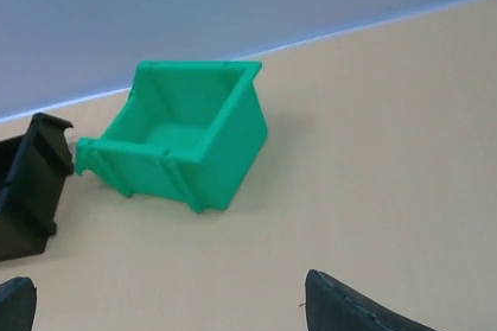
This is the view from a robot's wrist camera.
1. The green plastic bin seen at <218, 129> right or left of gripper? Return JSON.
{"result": "right"}
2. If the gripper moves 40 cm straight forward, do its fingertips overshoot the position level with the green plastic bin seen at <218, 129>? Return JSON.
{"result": true}
